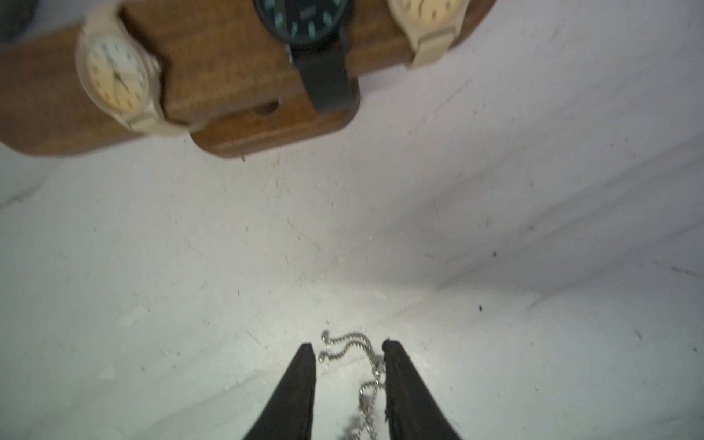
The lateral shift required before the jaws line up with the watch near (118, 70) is 10.0 centimeters left.
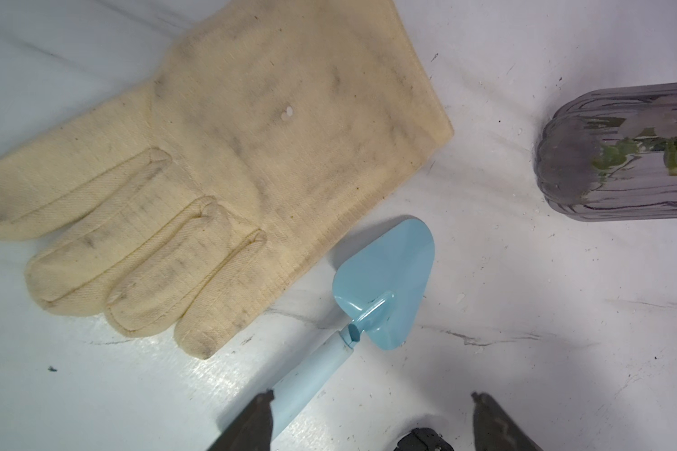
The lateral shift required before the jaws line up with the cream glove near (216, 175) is 9.1 centimeters left.
